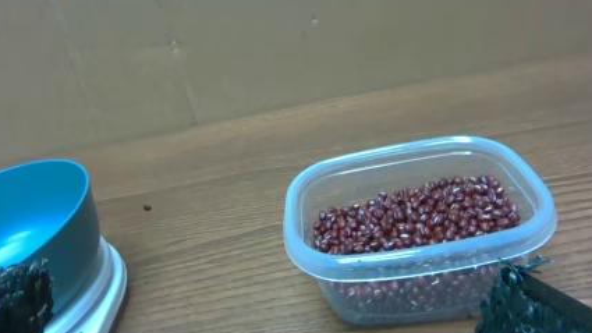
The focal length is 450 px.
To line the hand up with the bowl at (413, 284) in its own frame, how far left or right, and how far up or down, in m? 0.079 m to the right and 0.117 m down
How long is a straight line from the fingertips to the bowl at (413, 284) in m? ~0.187 m
